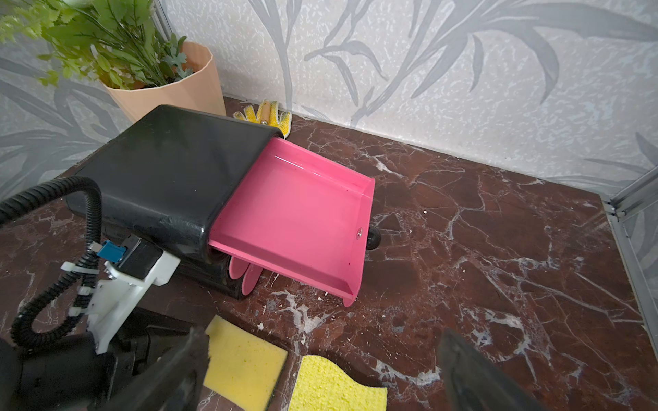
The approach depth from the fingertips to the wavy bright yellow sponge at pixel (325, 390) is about 9.6cm.
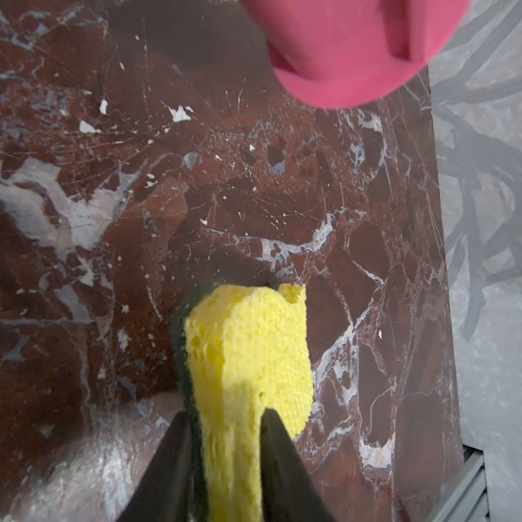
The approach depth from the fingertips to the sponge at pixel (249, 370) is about 1.1cm.
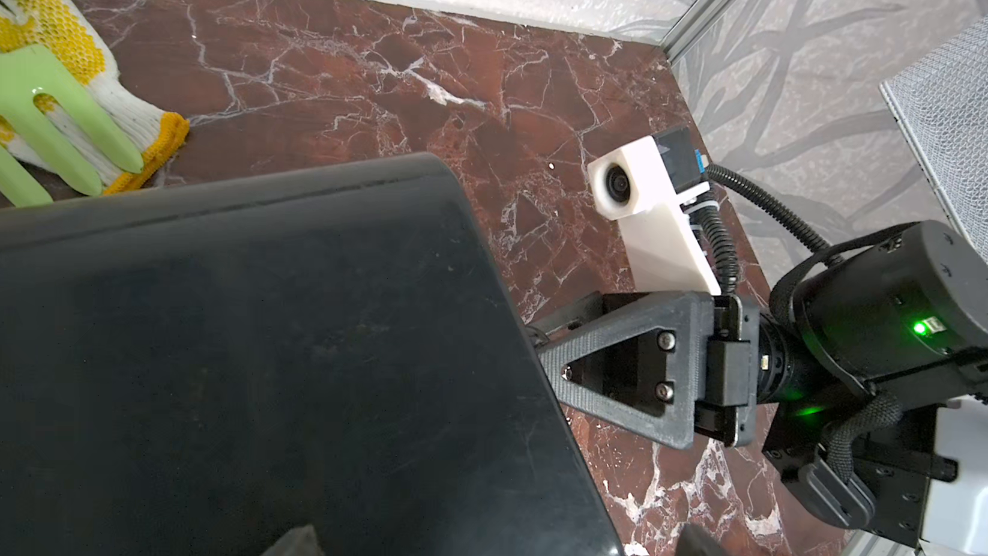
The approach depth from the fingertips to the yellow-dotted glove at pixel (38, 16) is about 25.4cm.
